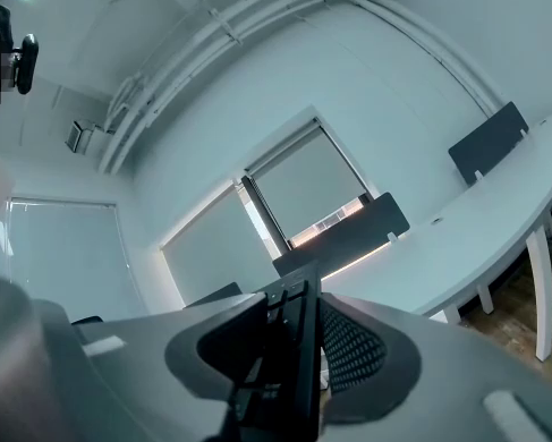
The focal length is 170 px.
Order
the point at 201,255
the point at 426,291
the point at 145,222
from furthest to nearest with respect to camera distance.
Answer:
1. the point at 145,222
2. the point at 201,255
3. the point at 426,291

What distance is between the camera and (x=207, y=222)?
1.115m

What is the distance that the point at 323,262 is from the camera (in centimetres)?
71.5

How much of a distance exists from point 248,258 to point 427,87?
1503 millimetres

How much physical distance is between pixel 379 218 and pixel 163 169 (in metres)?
1.466

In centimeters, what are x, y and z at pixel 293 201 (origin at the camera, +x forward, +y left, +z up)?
(100.4, -9.9, 11.7)

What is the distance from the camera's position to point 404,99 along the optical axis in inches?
25.33

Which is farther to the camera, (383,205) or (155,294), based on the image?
(155,294)

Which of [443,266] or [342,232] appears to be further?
[342,232]

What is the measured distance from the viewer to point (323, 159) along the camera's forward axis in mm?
948

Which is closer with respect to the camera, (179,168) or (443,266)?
(443,266)

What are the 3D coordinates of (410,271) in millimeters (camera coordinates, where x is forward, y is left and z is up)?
(381, -369, -147)

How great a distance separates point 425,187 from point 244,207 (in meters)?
1.007

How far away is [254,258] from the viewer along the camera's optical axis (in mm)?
1030

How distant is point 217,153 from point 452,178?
1.382 meters

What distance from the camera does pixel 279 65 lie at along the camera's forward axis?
2.754 feet

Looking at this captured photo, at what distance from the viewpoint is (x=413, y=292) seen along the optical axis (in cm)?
30.5

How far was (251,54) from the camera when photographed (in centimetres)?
89.5

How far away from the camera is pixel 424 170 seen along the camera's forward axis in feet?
2.090

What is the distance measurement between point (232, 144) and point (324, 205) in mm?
681

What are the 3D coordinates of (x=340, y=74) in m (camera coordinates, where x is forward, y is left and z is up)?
(0.735, -0.342, 0.835)

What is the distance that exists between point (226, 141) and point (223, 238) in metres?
0.613

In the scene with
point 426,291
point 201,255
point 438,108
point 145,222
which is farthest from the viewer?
point 145,222
